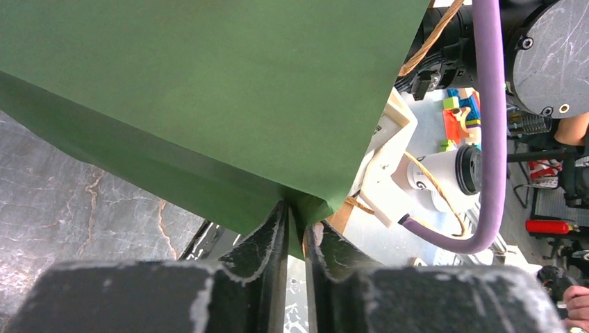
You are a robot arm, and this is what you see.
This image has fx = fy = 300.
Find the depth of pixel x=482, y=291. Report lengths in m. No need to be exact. 0.03 metres
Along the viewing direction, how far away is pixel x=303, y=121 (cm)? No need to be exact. 12 centimetres
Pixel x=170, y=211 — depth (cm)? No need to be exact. 32 centimetres
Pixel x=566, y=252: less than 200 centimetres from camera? no
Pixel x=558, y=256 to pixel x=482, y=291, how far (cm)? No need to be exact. 444 centimetres
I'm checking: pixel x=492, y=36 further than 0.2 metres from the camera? no
